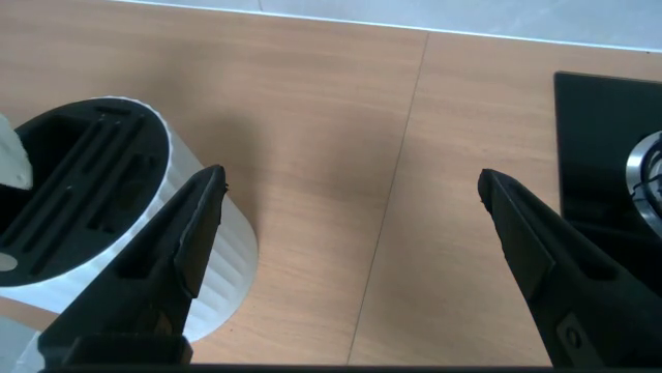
distance camera point (176, 86)
In centimetres, please.
58.1 cm.
If I'm looking through this camera, how far away is point (521, 88) in centimetres?
48.7 cm.
Is the separation between point (518, 322) and the camera under 20 cm? True or false?
False.
What depth does the camera see point (614, 23) at in centimetres?
45.9 cm.
Give the depth of point (183, 73) relative to the camera. In centimetres, please.
60.1 cm.
What depth would a depth sensor at the camera report for point (497, 274) in centimetres?
35.2 cm.
